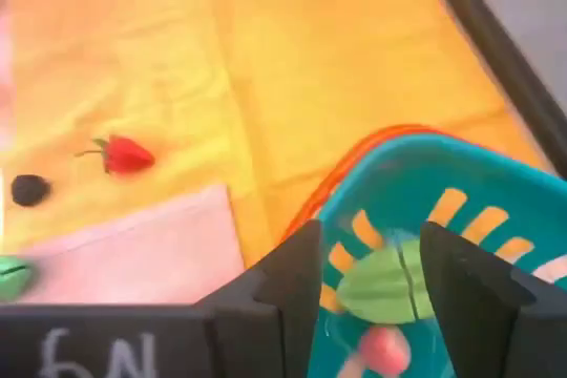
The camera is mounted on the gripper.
If a laser pointer held at the strawberry located at (127, 158) put its dot on the dark berry, in which direction across the image was it shining, left or right?
[A] right
[B] left
Answer: B
If I tell you to grab whichever is farther left in the image, which do you take, the small round red toy cherry located at (383, 344) or the strawberry located at (127, 158)?
[A] the small round red toy cherry
[B] the strawberry
Answer: B
If a vertical line swept across the image from left to right, which would it hit last: the small round red toy cherry located at (383, 344) or the dark berry?
[A] the dark berry
[B] the small round red toy cherry
Answer: B
Once the picture is rotated 180 degrees, which would have the smaller top-origin y pixel value, the dark berry or the small round red toy cherry located at (383, 344)?
[A] the dark berry
[B] the small round red toy cherry
Answer: B
If the picture were flipped upside down, would the strawberry located at (127, 158) be above the small round red toy cherry located at (383, 344)?
[A] yes
[B] no
Answer: B
